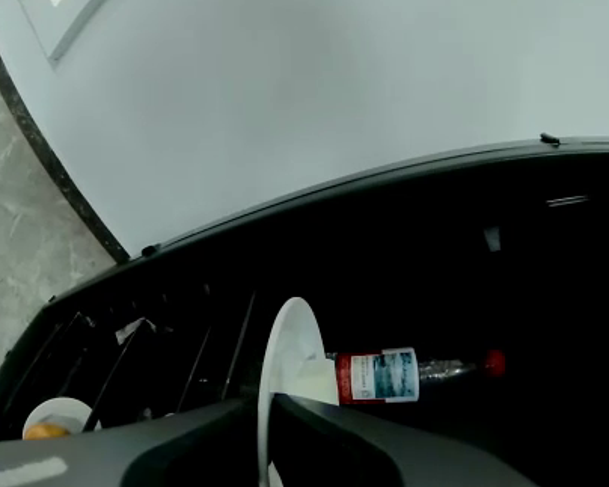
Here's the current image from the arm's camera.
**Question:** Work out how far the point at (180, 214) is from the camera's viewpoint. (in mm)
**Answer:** I'd estimate 517 millimeters.

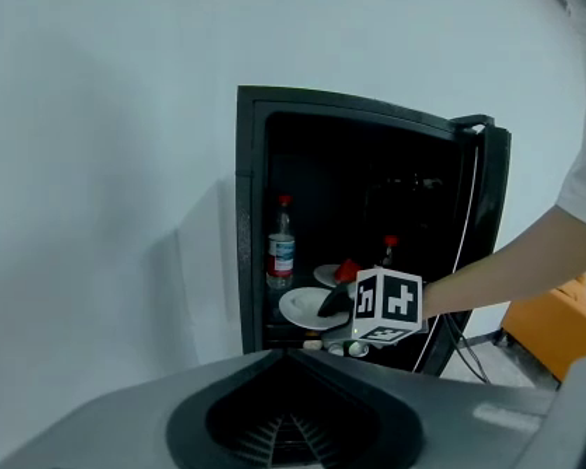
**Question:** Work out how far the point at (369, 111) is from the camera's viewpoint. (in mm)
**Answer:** I'd estimate 250 millimeters.

